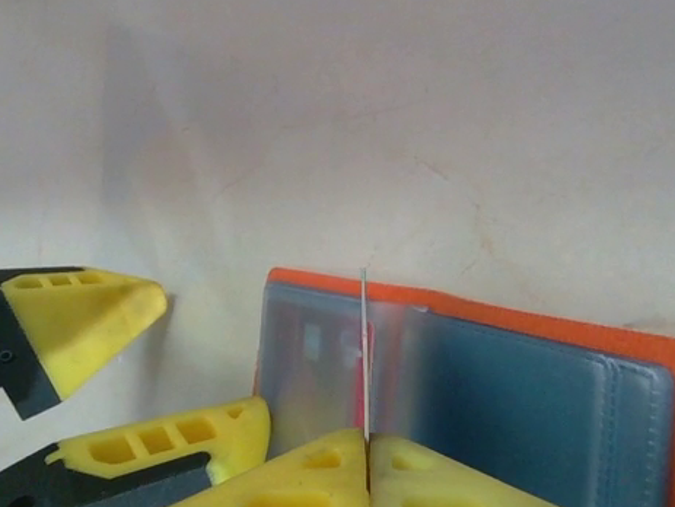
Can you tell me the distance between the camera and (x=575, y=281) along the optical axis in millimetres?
122

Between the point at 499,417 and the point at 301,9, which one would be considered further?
the point at 301,9

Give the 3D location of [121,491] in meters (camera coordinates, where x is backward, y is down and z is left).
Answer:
(-0.137, 0.057, 0.051)

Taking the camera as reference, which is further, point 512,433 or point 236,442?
point 236,442

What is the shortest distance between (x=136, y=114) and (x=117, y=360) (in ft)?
0.435

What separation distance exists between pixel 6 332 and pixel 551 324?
20.7 centimetres

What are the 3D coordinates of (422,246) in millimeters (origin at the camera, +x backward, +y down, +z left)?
(-155, -2, -23)

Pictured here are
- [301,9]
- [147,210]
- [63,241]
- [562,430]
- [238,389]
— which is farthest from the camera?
[63,241]

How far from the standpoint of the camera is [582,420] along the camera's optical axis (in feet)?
0.362

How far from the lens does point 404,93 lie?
0.162 meters

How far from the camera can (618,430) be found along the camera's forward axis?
0.344 feet

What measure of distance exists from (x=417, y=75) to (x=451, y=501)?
119mm

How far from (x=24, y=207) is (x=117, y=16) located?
8.50 inches

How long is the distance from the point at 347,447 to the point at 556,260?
0.224ft

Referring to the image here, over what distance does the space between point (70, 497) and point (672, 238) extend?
142mm

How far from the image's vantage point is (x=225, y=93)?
237 millimetres

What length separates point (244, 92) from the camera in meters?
0.226

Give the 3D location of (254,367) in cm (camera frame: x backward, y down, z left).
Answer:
(-21.4, 4.2, 3.1)

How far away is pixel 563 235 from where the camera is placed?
0.408 feet

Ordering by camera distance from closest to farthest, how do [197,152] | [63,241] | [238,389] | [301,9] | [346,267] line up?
[346,267]
[301,9]
[238,389]
[197,152]
[63,241]

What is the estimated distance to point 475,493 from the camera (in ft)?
0.233

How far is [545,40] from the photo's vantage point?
0.129m
